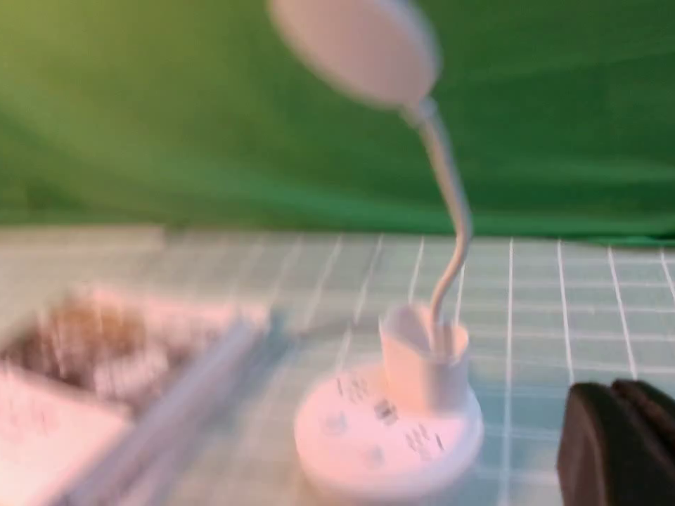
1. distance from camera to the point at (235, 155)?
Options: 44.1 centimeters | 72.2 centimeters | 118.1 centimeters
72.2 centimeters
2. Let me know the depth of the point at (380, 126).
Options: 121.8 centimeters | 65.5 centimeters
65.5 centimeters
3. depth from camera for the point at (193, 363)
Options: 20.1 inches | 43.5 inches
20.1 inches
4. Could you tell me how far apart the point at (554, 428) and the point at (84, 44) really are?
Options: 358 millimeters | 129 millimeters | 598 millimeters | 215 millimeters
598 millimeters
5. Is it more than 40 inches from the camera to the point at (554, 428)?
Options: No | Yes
No
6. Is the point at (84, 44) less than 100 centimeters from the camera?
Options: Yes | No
Yes
